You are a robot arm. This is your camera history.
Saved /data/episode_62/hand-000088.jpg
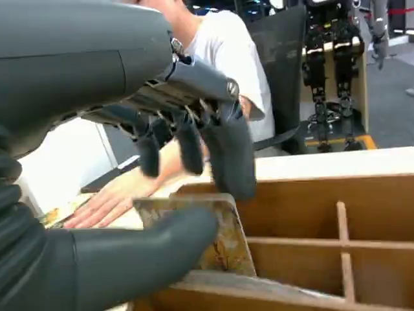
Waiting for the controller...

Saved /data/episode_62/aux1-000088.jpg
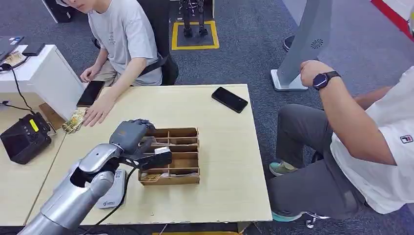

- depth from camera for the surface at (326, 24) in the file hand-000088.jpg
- approx. 1.754 meters
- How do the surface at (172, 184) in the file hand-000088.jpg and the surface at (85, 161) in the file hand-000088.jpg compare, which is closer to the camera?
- the surface at (172, 184) in the file hand-000088.jpg
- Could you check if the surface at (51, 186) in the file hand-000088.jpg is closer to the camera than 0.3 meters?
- no
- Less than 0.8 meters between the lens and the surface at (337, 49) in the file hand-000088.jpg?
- no
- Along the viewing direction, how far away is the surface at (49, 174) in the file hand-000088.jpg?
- approx. 0.504 meters
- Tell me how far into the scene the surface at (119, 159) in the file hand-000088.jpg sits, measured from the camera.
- approx. 0.659 meters
